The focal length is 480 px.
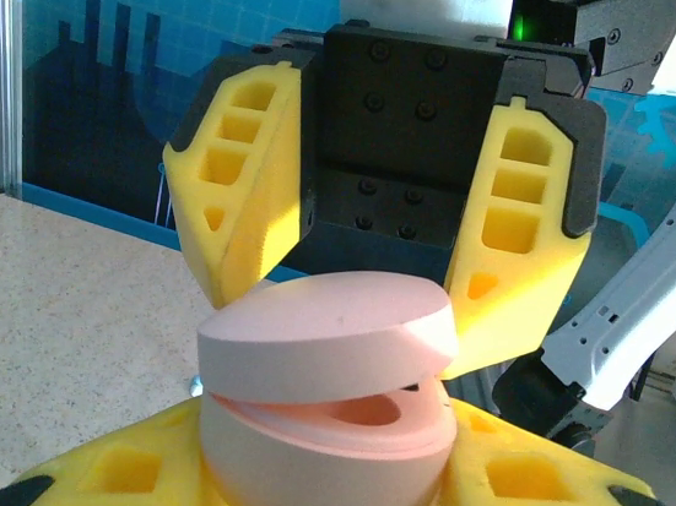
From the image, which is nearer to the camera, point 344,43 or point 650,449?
point 344,43

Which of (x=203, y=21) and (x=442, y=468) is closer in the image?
(x=442, y=468)

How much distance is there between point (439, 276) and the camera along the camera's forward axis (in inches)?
29.13

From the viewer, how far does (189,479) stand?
0.062 m

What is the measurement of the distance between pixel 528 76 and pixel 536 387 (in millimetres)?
351

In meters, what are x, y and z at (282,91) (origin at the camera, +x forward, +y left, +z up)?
(0.121, 0.014, 0.041)

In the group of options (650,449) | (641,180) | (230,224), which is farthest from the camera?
(641,180)

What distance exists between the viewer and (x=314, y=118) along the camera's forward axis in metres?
0.148

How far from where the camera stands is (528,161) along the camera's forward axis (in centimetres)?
11.5

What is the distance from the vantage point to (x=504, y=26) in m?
0.141

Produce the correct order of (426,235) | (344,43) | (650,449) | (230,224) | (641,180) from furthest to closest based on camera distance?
(641,180) → (650,449) → (426,235) → (344,43) → (230,224)

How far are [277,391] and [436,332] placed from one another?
0.026 meters

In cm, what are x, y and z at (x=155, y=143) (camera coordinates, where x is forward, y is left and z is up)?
(70.6, 27.4, 16.4)

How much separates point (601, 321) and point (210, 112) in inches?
14.76

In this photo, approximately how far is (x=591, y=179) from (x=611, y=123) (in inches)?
24.77

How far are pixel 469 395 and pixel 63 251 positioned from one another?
55.4 centimetres

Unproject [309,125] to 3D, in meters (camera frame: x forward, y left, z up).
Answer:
(0.143, 0.009, 0.038)

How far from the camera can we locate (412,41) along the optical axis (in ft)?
0.433

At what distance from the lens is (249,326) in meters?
0.070

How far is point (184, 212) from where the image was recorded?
0.105 metres

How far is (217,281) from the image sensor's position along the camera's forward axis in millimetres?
98

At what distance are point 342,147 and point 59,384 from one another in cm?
40.9

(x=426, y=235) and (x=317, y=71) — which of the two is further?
(x=426, y=235)
